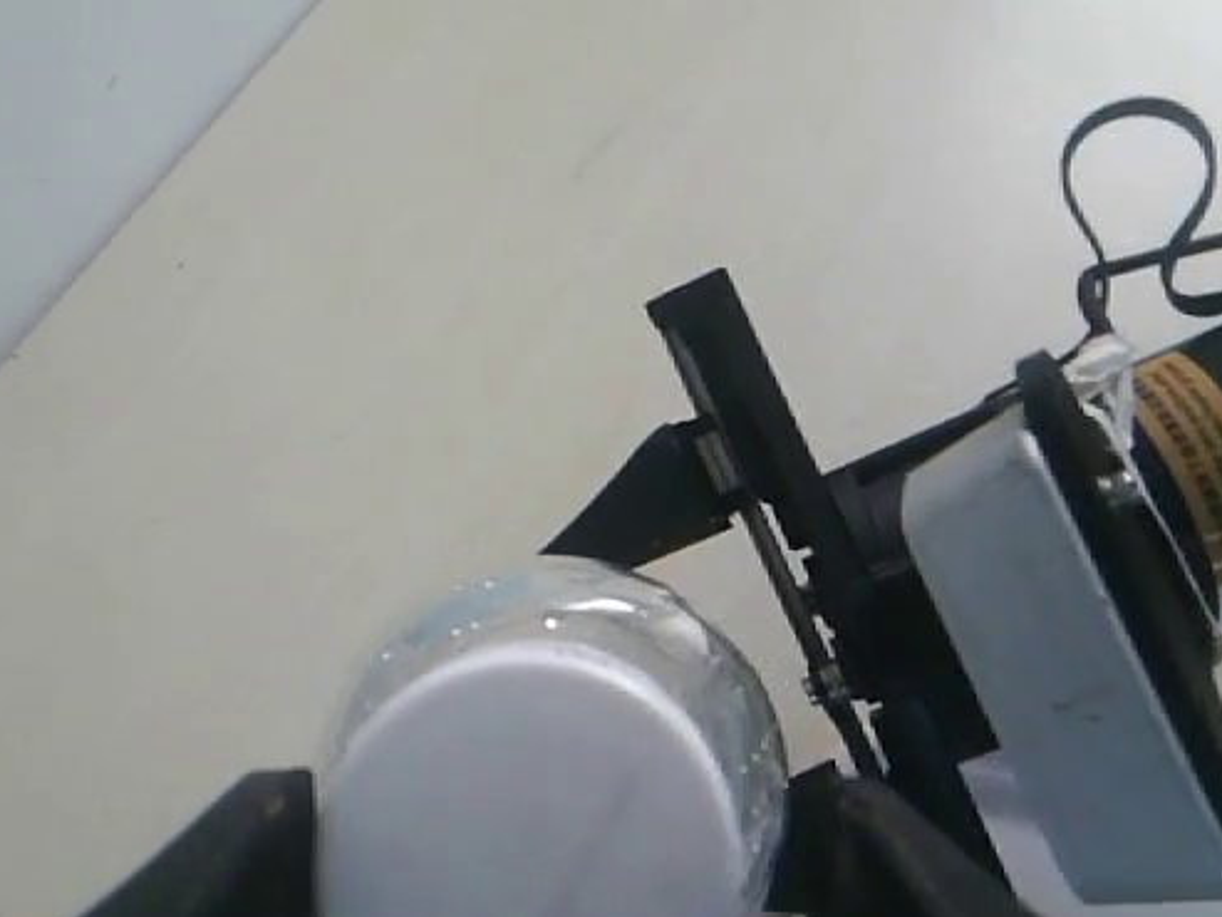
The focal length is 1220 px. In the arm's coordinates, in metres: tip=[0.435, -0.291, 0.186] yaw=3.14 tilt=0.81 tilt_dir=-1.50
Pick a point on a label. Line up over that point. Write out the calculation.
Label: pixel (1193, 422)
Going straight down, the gripper lands at: (578, 865)
Gap right in the image ~ 0.108 m
Gap up in the image ~ 0.094 m
Image right, in the arm's axes = (cos(yaw), sin(yaw)) = (cos(3.14), sin(3.14)) = (-1.000, 0.002)
Image up, in the arm's axes = (-sin(yaw), cos(yaw)) = (-0.002, -1.000)
Move = gap right * image right + gap up * image up = 0.108 * (-1.000, 0.002) + 0.094 * (-0.002, -1.000) = (-0.108, -0.094) m
Target = tip + move = (0.435, -0.291) + (-0.108, -0.094) = (0.327, -0.385) m
Length of the move = sqrt((-0.108)**2 + (-0.094)**2) = 0.143 m
Lined up to begin with (within 0.02 m)? 0.143 >= 0.02, so no
